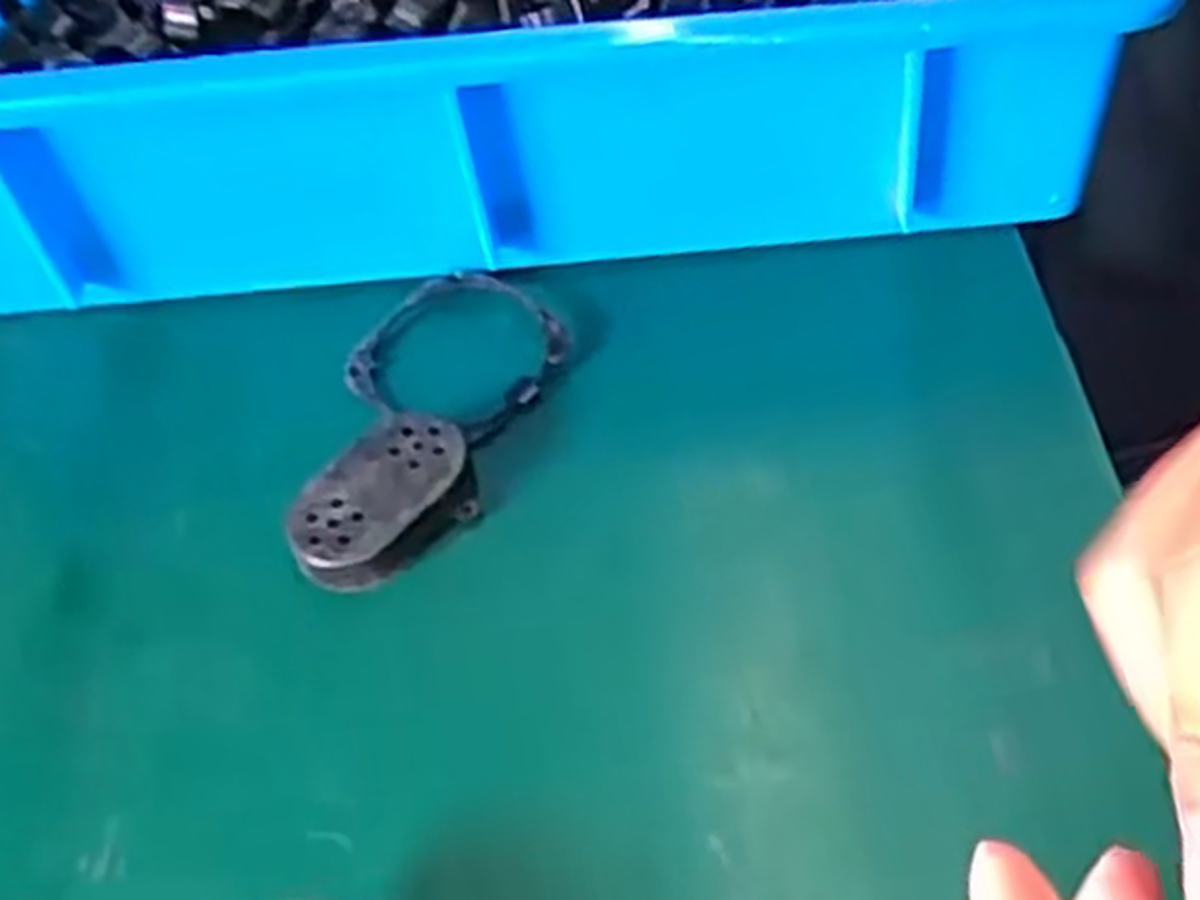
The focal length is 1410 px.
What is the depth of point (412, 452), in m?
0.402
